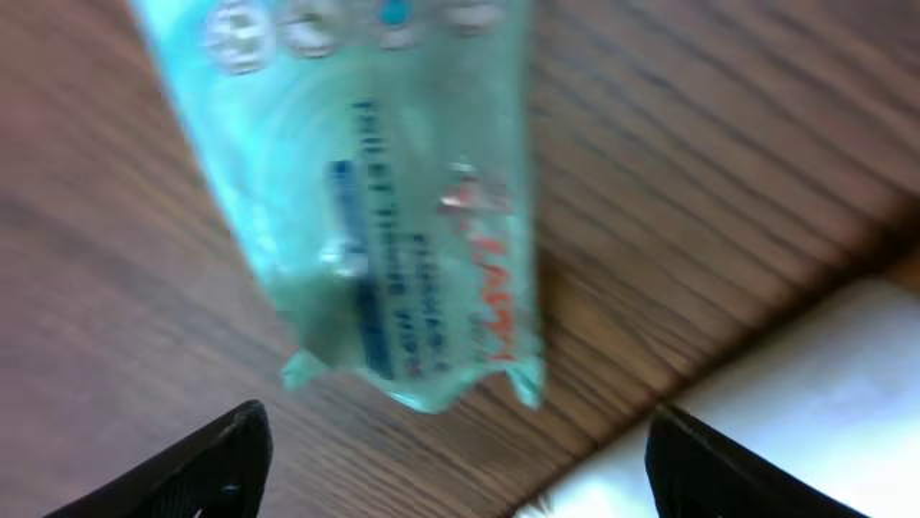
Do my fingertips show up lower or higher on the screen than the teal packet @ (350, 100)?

lower

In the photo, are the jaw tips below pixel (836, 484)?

no

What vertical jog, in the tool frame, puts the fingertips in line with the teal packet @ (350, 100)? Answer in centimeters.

up 6.1

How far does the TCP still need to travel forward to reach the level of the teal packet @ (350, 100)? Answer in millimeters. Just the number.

28

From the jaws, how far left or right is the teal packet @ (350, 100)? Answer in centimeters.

left 2.2

